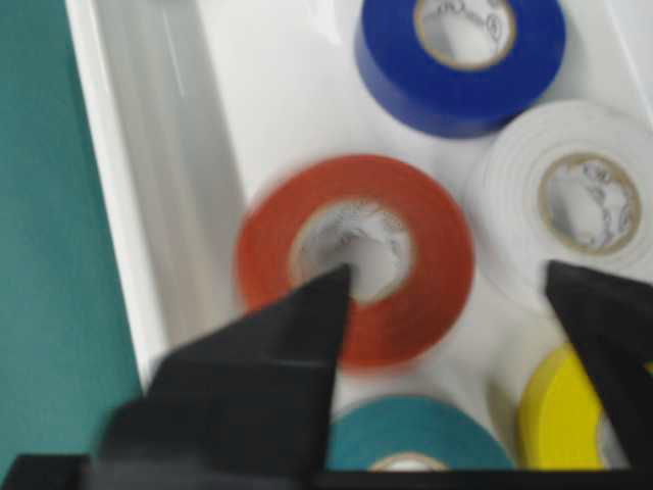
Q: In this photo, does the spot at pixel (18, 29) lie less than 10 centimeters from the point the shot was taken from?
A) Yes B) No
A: B
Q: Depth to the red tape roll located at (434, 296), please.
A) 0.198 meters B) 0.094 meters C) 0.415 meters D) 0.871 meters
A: A
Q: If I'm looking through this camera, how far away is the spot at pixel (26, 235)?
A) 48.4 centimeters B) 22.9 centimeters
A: B
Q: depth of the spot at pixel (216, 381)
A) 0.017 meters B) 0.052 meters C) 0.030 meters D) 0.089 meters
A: D
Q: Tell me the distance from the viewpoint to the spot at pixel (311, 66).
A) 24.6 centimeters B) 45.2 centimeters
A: A
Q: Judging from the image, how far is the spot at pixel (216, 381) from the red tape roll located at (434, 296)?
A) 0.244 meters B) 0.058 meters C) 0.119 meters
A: C
